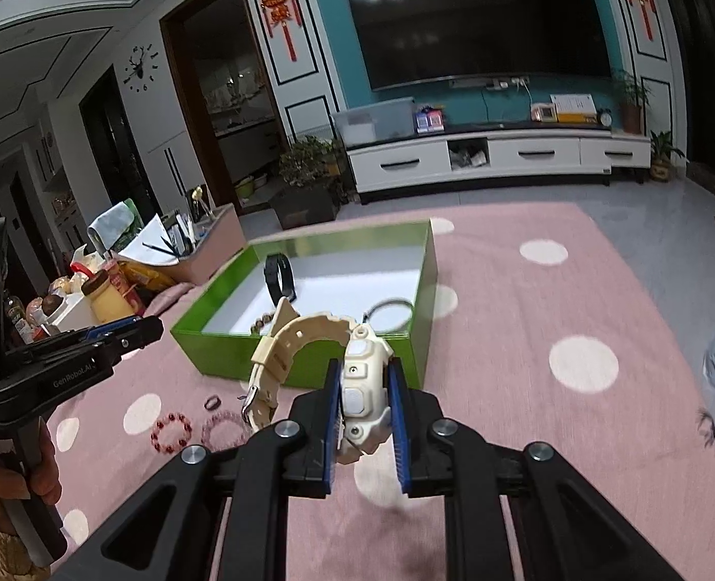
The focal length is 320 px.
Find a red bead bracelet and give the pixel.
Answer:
[171, 432]

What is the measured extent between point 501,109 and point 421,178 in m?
0.763

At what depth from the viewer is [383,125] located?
67.04 inches

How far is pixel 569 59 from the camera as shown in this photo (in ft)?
4.110

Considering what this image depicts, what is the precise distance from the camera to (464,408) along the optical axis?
0.240 metres

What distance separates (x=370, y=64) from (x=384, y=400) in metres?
2.151

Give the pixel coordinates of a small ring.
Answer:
(211, 403)

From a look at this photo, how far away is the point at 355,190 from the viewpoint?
2.060 m

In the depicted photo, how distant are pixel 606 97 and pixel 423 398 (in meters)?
2.479

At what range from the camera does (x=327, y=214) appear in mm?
1905

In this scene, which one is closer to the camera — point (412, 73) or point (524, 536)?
point (524, 536)

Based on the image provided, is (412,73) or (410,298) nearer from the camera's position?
(410,298)

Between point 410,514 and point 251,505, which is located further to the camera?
point 410,514

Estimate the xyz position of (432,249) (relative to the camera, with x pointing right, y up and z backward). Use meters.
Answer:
(0.088, 0.048, -0.362)

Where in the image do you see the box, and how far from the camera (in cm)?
(310, 360), 26.6 cm

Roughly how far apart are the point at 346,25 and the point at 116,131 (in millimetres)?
3150

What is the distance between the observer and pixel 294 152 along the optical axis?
1.947m

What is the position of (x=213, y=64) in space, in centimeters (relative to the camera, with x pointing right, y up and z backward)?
(-200.1, 307.4, -316.4)

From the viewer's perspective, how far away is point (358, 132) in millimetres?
1736

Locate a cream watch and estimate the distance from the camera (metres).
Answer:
(364,391), 0.100 metres

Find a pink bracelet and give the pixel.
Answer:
[225,429]

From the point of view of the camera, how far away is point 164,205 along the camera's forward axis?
9.190 ft
